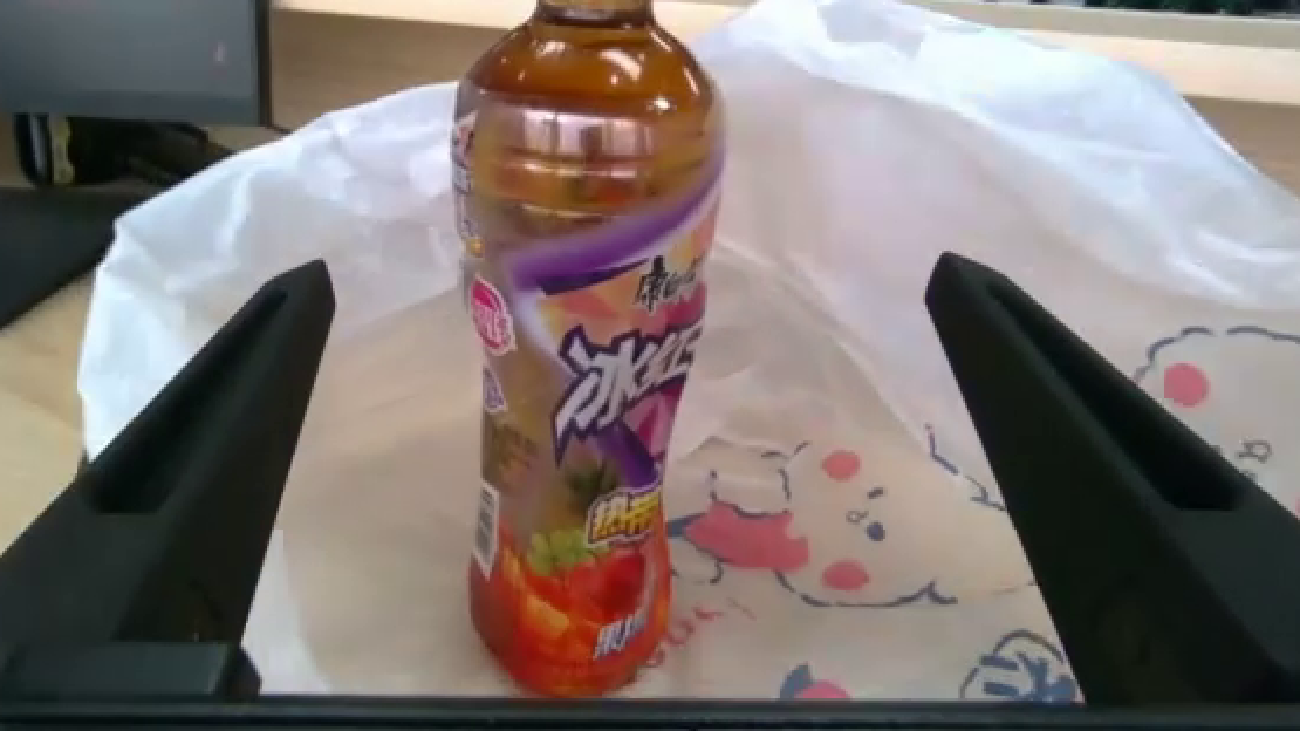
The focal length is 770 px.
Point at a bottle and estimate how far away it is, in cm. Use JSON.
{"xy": [586, 115], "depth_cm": 16.0}
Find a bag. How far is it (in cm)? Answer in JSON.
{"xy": [935, 137], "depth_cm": 21.1}
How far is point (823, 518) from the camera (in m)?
0.31
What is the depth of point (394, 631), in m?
0.25
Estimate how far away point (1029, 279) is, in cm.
22.8
